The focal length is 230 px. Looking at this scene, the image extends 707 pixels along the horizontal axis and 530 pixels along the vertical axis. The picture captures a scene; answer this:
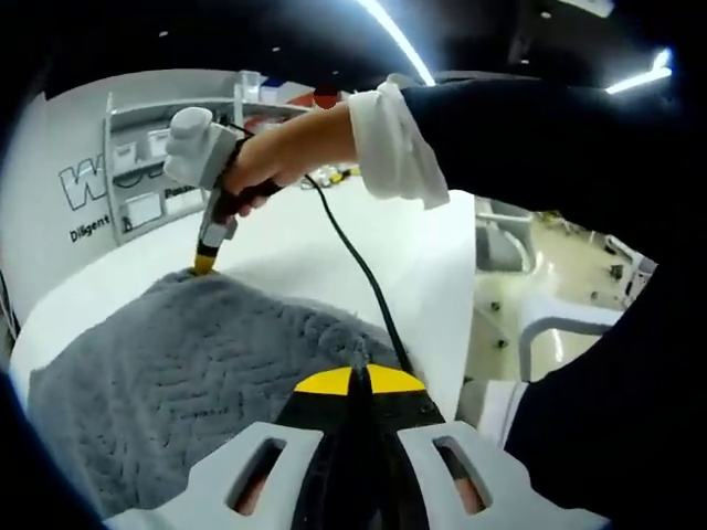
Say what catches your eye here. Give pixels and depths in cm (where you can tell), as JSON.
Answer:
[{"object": "black cable", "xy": [369, 276]}, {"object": "white table", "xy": [420, 254], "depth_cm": 28.6}, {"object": "grey textured towel", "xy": [188, 375]}]

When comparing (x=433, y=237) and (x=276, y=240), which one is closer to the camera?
(x=433, y=237)

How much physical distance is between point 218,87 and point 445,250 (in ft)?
11.654

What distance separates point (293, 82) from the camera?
10.520 ft

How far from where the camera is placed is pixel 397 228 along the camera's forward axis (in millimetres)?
395

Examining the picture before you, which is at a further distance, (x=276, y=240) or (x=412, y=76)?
(x=412, y=76)

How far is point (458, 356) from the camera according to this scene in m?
0.134

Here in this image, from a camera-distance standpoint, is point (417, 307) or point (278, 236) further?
point (278, 236)

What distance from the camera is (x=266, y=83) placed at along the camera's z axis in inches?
108.19

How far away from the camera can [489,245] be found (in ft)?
2.941

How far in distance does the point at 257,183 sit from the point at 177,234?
0.581 meters

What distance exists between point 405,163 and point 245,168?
15.5cm

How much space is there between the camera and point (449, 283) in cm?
21.8

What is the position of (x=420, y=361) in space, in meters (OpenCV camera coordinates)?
(0.039, 0.061, 0.135)

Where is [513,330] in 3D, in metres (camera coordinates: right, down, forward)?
(0.845, 0.361, 1.035)

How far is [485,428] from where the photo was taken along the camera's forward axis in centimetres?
16.0

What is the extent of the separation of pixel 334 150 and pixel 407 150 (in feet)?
0.230

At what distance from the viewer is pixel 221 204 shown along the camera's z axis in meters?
0.219
